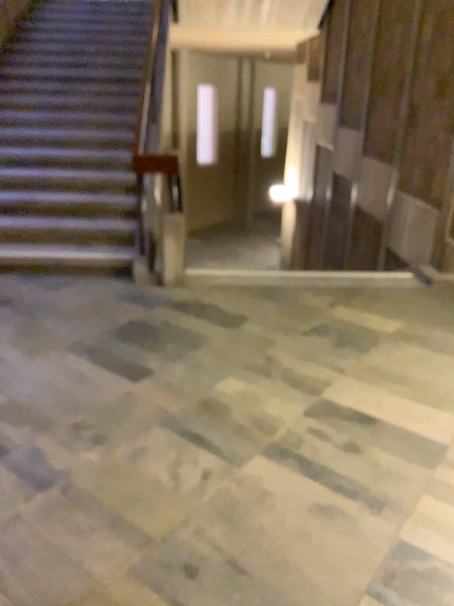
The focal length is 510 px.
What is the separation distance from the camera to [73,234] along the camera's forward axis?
4273mm

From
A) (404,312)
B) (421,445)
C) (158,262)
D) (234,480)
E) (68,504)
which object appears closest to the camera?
(68,504)

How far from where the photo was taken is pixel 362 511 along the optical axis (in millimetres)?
1791

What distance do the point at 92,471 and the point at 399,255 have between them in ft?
12.4

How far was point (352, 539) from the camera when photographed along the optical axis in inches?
65.9

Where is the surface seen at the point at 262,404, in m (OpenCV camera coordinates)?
(0.17, 0.51, 2.41)

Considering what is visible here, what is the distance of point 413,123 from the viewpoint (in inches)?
182

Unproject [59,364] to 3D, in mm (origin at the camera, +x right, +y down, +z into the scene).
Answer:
(-875, 357, 2693)

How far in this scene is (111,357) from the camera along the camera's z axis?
278cm

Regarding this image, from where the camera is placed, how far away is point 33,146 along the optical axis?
4910 millimetres

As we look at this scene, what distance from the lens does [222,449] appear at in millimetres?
2086

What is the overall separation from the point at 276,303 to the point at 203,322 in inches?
24.4

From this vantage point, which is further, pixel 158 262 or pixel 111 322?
pixel 158 262

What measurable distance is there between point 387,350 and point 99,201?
9.36ft

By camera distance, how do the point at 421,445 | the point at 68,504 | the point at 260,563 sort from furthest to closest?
the point at 421,445, the point at 68,504, the point at 260,563

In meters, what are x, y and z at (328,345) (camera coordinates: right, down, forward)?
(0.60, 0.29, 2.99)

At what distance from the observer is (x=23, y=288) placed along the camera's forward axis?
3738 mm

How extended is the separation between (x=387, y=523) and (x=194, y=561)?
26.4 inches

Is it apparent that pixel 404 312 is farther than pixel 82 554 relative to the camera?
Yes

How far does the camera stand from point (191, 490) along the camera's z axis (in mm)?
1865

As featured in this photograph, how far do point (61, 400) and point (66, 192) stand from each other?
9.02 ft

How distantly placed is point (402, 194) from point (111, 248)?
8.92 ft

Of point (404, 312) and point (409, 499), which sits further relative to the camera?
point (404, 312)
